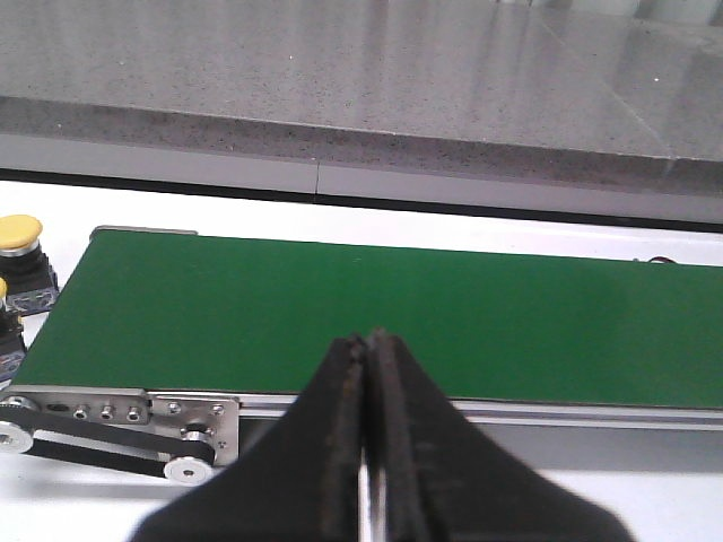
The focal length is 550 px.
depth reading for point (351,149) (centimeters) ... 57.4
point (400,315) depth estimate (centimeters) ... 39.1
point (485,393) depth (from camera) (centimeters) ... 34.4
closer one (point (643,513), point (87,186)) ... point (643,513)
depth of point (66,507) (centimeters) ... 33.1
point (647,125) depth from viewpoint (centimeters) ... 64.9
